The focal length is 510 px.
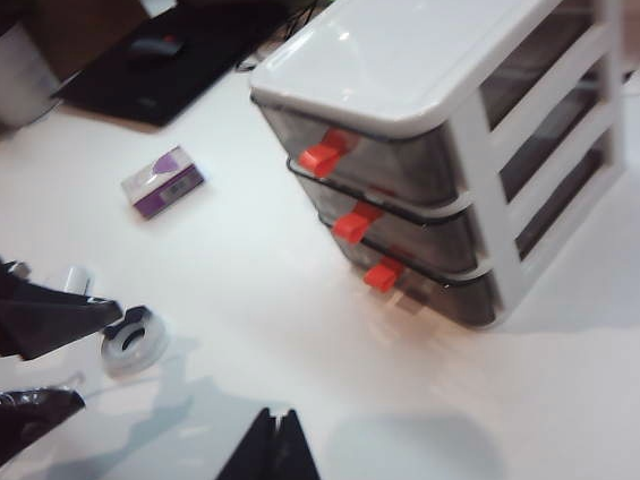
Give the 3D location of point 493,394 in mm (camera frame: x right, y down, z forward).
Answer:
(95, 84, 283)

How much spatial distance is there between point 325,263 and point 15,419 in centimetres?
22.9

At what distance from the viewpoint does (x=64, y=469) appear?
358mm

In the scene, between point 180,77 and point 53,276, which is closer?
point 53,276

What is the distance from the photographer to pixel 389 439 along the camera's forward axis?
28.7 cm

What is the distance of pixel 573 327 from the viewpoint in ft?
0.955

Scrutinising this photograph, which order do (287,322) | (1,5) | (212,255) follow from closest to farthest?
(287,322), (212,255), (1,5)

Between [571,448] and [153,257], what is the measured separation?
0.373m

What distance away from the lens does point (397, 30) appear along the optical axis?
266mm

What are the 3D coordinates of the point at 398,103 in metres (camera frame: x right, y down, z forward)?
(0.033, -0.058, 0.218)

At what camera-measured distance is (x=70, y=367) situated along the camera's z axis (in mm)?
427

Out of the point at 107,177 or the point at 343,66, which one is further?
the point at 107,177

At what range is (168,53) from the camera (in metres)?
0.741

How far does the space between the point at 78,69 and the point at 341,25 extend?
0.826 m

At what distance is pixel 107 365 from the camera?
0.410 meters

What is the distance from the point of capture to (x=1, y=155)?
81.9 cm

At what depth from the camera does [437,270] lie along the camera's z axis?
11.15 inches

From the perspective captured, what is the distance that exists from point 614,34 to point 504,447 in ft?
0.745

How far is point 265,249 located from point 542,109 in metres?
0.248

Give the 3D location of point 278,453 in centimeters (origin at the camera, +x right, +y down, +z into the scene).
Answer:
(-0.7, 3.7, 9.0)

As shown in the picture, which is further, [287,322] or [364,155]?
[287,322]

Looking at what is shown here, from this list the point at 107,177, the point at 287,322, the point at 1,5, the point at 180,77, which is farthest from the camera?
the point at 1,5

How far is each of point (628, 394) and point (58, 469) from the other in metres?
0.358
